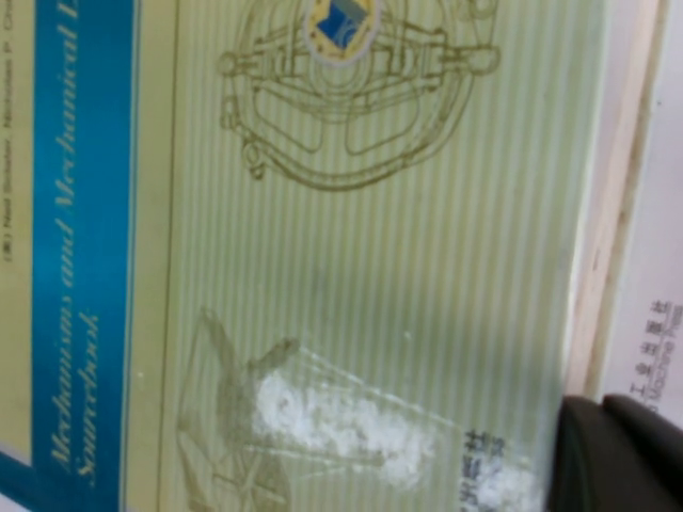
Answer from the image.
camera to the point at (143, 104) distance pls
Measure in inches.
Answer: 5.7
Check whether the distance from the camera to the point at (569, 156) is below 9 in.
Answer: yep
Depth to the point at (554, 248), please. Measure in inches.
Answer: 4.2
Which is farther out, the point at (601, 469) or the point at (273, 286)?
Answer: point at (273, 286)
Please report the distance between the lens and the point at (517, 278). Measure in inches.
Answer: 4.3
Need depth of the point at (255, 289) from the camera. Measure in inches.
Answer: 5.3
